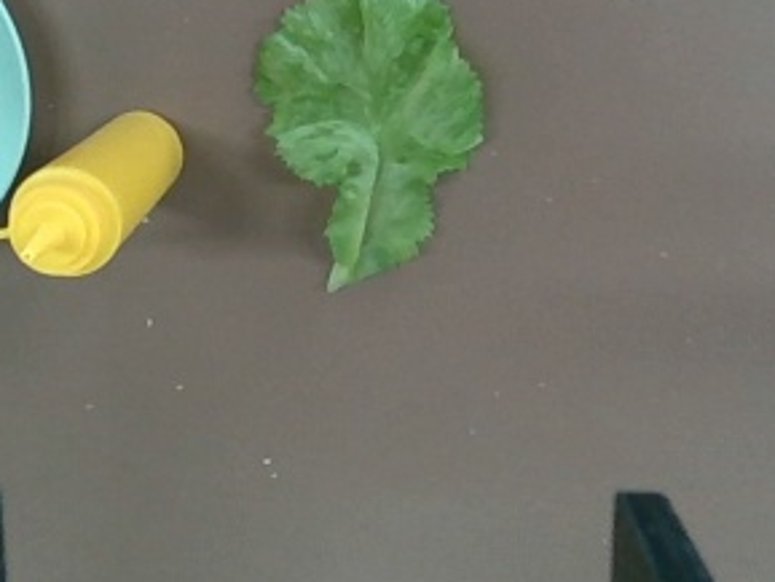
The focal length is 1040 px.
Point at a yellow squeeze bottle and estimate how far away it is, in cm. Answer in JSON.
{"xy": [92, 194], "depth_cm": 42.6}
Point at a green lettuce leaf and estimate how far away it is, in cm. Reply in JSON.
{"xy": [371, 113], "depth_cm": 54.8}
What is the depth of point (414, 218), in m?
0.564
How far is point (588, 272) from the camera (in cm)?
57.5
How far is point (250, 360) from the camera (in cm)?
59.1
